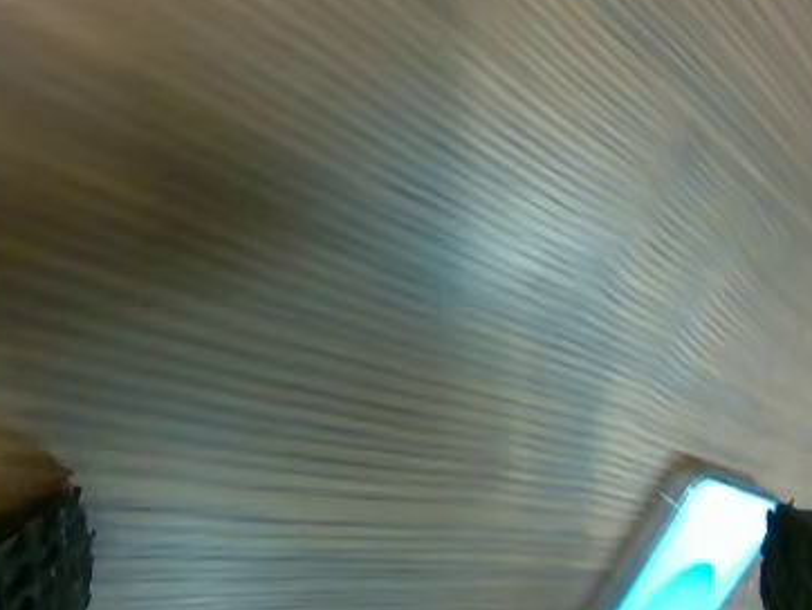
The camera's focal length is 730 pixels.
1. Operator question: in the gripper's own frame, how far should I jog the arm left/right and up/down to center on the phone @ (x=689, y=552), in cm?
right 7.2 centimeters and down 8.7 centimeters
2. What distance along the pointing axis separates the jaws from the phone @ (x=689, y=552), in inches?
about 3.2 inches
